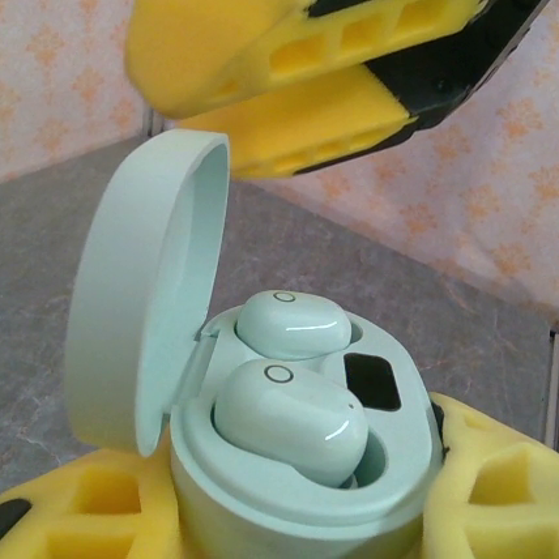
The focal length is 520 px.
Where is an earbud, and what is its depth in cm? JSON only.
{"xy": [278, 412], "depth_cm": 6.5}
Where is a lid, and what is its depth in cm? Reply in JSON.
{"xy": [150, 252], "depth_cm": 5.1}
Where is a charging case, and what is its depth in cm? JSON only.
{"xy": [162, 193], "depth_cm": 5.5}
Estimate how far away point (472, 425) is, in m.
0.078
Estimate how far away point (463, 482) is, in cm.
6.3
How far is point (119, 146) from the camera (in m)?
0.819
